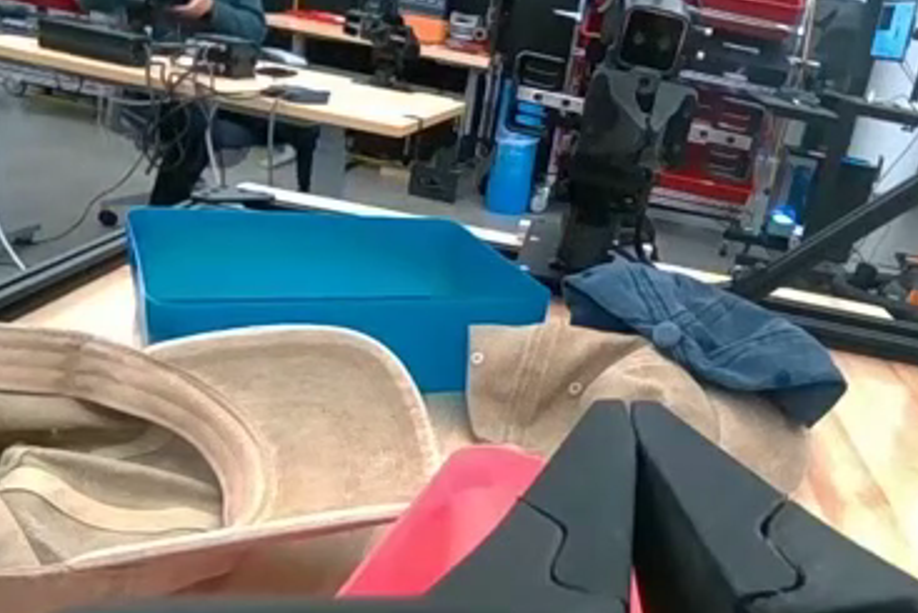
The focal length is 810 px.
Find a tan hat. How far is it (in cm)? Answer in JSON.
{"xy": [546, 369], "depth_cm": 50.0}
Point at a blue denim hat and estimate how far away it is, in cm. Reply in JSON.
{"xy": [719, 334], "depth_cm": 54.7}
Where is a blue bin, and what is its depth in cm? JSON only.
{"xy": [396, 278], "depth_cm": 67.3}
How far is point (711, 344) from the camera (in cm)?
52.9
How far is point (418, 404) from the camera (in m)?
0.404
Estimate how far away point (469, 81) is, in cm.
471.9
